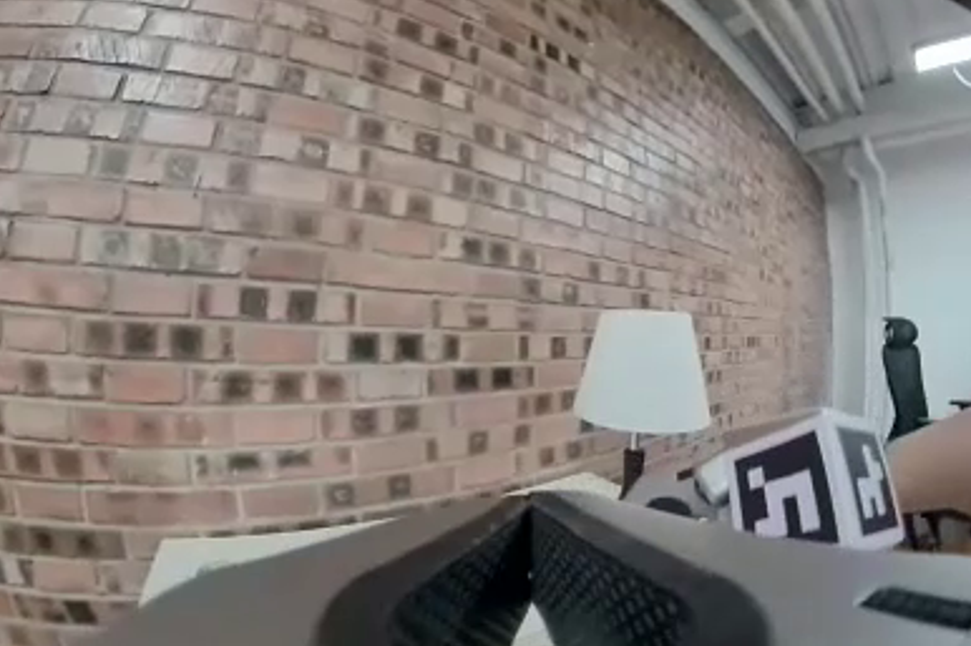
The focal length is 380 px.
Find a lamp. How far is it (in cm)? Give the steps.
Position in the image: (645, 368)
Edges: (574, 410), (703, 386)
Size in the image = √((703 − 574)² + (410 − 386)²) = 131 px
Actual size ≈ 19.2 cm
Depth = focal length × actual size ÷ size in the image = 380 × 19.2 ÷ 131 = 55.7 cm
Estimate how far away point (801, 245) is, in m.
1.849
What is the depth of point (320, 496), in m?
0.515
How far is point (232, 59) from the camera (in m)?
0.447
